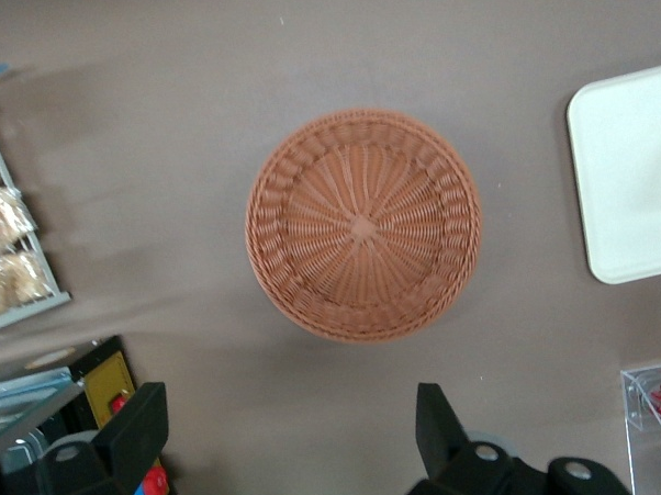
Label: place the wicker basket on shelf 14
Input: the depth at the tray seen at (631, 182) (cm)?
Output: 56.4 cm.
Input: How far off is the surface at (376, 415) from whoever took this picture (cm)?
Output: 62.3 cm.
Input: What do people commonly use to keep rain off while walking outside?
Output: An umbrella
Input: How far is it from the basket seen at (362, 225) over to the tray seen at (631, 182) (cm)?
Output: 36.0 cm.
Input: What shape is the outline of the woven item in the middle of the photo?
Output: Round
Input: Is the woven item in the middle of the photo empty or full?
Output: Empty
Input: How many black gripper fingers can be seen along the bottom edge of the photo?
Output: Two
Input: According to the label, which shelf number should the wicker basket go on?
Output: Shelf 14
